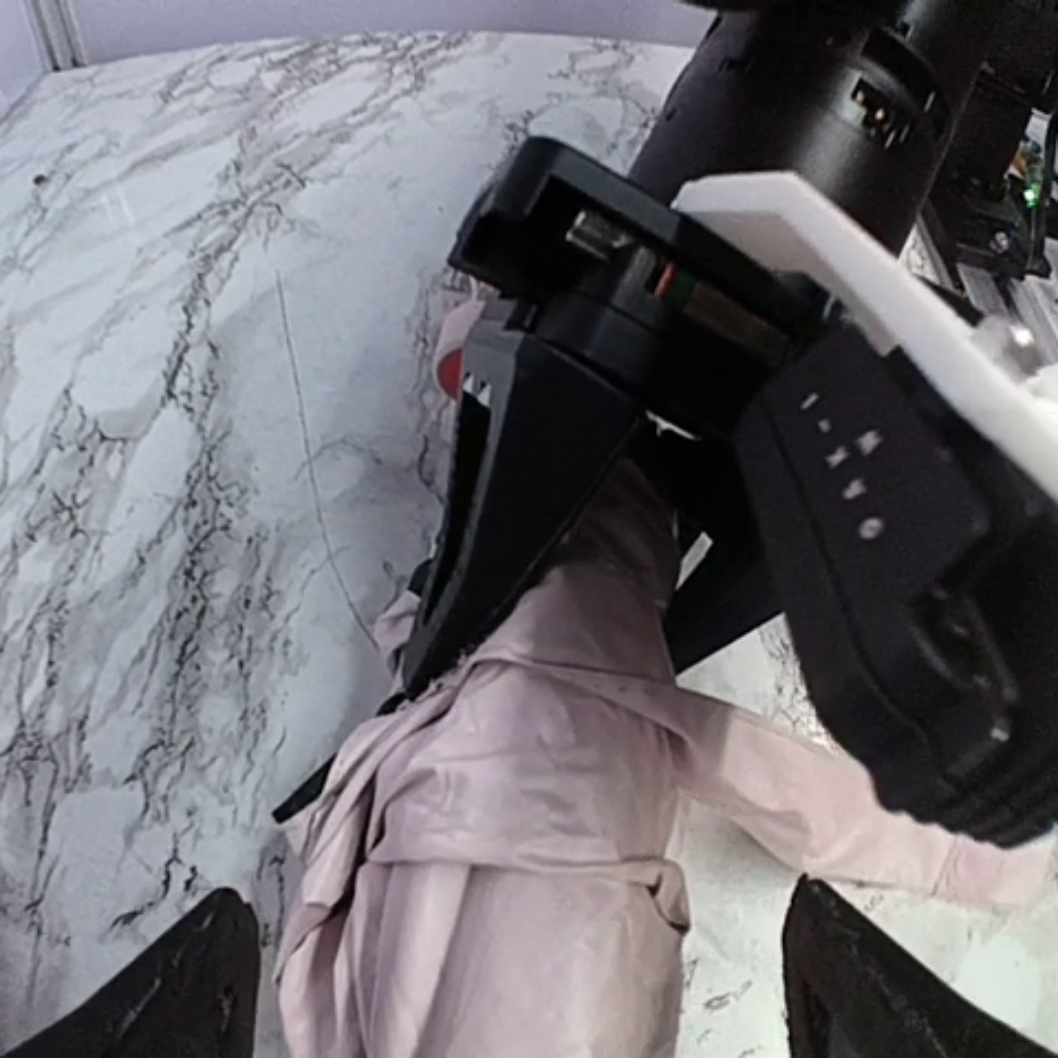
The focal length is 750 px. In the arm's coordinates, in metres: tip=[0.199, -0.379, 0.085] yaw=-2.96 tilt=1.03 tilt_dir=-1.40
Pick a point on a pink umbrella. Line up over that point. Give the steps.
Pink umbrella: at (499, 860)
Where the gripper would land: (519, 931)
Error right in the image: about -0.002 m
Error up in the image: about 0.010 m
Image right, in the arm's axes = (cos(yaw), sin(yaw)) = (cos(-2.96), sin(-2.96)) = (-0.984, -0.181)
Image up, in the arm's axes = (-sin(yaw), cos(yaw)) = (0.181, -0.984)
Move = error right * image right + error up * image up = -0.002 * (-0.984, -0.181) + 0.010 * (0.181, -0.984) = (0.004, -0.009) m
Target = tip + move = (0.199, -0.379) + (0.004, -0.009) = (0.203, -0.388) m
Distance to move = sqrt(0.004^2 + (-0.009)^2) = 0.010 m
Lined up before the move (within 0.02 m)? 0.010 < 0.02, so yes
